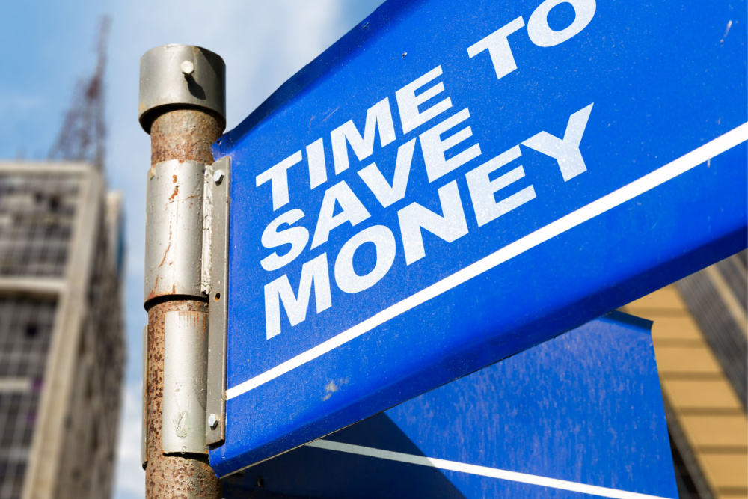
The true width of the metal cap on pole at (181, 82) is 6.6 centimeters.
The length of the metal bracket at (215, 293) is about 20.6 centimeters.
In camera coordinates, the metal cap on pole at (181, 82) has a depth of 89.7 centimeters.
Measured point to point, the metal bracket at (215, 293) and the metal cap on pole at (181, 82) are 17.2 centimeters apart.
